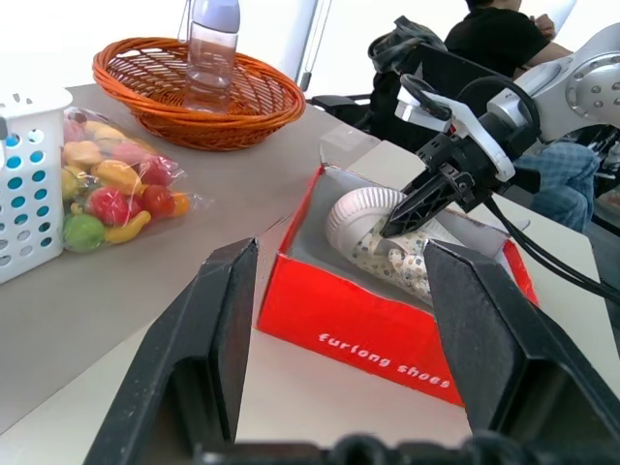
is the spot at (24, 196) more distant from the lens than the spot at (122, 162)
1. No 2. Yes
1
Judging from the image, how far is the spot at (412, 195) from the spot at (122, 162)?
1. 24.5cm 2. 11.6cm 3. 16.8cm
1
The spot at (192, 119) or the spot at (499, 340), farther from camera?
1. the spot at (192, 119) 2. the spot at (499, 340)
1
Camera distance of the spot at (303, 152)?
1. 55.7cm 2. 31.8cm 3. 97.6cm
1
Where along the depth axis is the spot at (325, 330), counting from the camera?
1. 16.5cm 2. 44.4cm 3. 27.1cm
3
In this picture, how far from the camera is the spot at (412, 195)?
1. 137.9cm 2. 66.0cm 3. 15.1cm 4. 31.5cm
4
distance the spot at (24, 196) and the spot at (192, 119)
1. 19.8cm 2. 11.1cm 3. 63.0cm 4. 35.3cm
1
